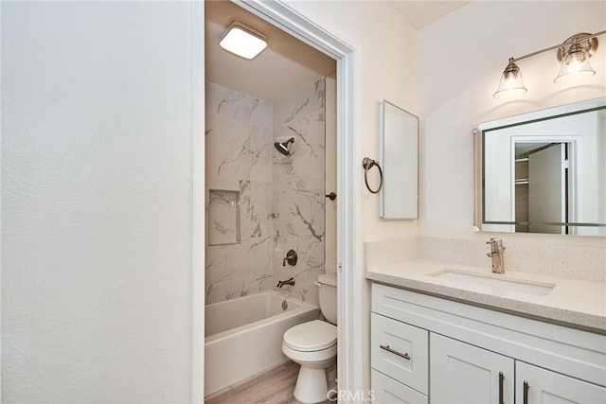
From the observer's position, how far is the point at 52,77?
2.35 feet

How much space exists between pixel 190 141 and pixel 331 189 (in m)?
1.54

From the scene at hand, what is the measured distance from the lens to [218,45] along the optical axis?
195 cm

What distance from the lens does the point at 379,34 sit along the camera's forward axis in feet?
5.47

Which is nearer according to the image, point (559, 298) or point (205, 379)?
point (559, 298)

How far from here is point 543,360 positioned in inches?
39.4

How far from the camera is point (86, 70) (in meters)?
0.76

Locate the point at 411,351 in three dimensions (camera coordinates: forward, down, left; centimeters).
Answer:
(137, 73, -53)

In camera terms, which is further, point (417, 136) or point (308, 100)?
point (308, 100)

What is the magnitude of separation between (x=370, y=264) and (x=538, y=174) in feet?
3.27

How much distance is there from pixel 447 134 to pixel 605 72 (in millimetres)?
718

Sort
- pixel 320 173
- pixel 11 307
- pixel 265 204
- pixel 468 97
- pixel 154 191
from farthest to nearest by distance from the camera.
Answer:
pixel 265 204, pixel 320 173, pixel 468 97, pixel 154 191, pixel 11 307

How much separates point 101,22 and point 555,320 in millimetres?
1735

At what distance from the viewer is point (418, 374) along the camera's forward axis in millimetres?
1331

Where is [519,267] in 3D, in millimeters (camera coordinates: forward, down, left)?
(1526, 358, -1185)

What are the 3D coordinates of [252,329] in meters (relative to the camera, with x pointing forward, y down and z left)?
(2.04, 0.94, 0.37)

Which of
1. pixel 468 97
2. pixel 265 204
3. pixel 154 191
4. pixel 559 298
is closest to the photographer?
pixel 154 191

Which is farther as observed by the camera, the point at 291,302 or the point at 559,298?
the point at 291,302

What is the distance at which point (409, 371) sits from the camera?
137cm

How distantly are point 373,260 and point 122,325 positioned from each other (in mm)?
1198

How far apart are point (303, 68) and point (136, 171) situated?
183cm

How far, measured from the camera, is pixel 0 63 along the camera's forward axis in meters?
0.65

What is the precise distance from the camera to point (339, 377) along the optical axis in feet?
5.03
